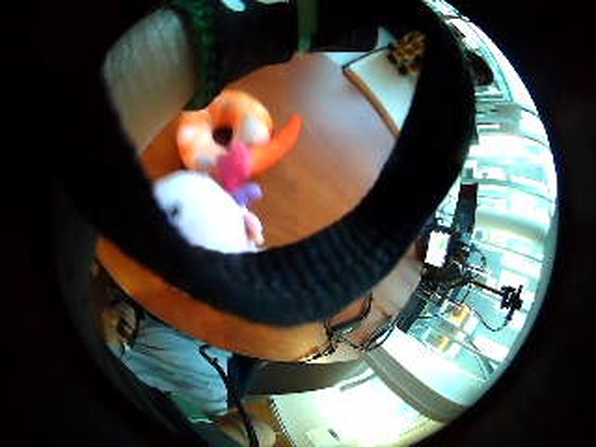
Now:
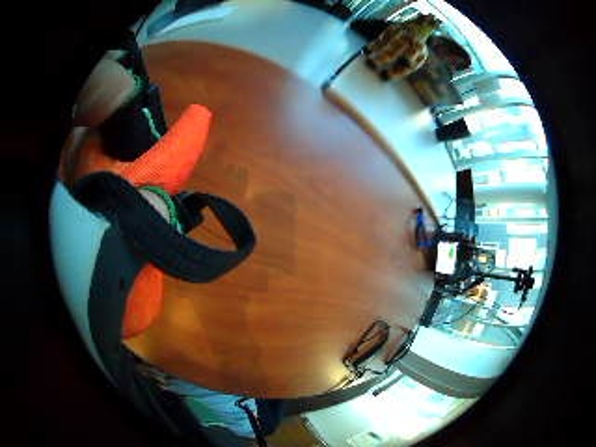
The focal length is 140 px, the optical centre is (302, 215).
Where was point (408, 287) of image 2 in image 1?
[395, 272]
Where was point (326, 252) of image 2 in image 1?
[319, 197]
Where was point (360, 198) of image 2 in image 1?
[361, 161]
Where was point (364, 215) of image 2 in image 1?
[362, 177]
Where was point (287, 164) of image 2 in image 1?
[298, 112]
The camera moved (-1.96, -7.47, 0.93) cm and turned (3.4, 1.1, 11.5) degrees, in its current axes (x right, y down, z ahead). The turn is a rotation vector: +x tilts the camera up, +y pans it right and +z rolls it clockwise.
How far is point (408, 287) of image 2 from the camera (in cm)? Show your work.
Same point in image 1: (395, 272)
Lens distortion: too large to triangulate
Depth ≈ 31.6 cm
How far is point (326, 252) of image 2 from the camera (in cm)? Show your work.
Same point in image 1: (319, 197)
Lens distortion: small
Without the rotation = (319, 197) rotated by (-3.4, -1.1, -11.5) degrees = (313, 203)
Shift in y = 203 − 252 = -49 px
Pixels from centre = 203 − 215 = -12 px
Depth = (focal length × move down − pixels from centre × move ahead) ÷ shift = (140 × (-7.47) − (-12) × 0.93) ÷ (-49) = (-1045.8 − (-11.16)) ÷ (-49) = -1034.64 ÷ (-49) = 21.1 cm
